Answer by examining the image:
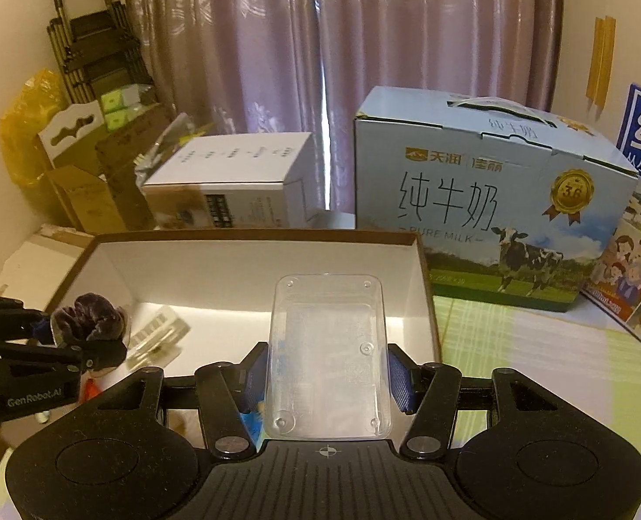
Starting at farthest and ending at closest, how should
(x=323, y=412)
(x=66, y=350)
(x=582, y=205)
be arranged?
1. (x=582, y=205)
2. (x=66, y=350)
3. (x=323, y=412)

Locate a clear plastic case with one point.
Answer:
(328, 355)

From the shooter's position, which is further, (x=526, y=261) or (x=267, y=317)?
(x=267, y=317)

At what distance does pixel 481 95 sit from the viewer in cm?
94.5

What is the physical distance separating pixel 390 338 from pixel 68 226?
139.2cm

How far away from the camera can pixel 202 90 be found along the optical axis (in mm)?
1323

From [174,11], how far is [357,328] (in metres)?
1.652

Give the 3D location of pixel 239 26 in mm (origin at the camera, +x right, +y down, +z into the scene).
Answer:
(-334, -964, 1065)

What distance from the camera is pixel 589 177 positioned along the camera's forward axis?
0.205m

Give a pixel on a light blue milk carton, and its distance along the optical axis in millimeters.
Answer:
(481, 197), 260 millimeters

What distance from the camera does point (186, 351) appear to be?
1.072ft

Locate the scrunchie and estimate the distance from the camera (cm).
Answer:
[89,319], 17.6 cm

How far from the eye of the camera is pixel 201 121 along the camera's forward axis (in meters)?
1.429

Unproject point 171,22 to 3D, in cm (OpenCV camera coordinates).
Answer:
(-69.9, -111.5, 111.5)

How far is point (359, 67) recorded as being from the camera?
1.073 metres

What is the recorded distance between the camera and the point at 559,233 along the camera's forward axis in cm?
25.3

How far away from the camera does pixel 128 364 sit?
11.56 inches

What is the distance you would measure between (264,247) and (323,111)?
3.538 feet

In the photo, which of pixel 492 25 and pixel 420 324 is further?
pixel 492 25

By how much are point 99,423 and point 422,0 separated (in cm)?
127.6
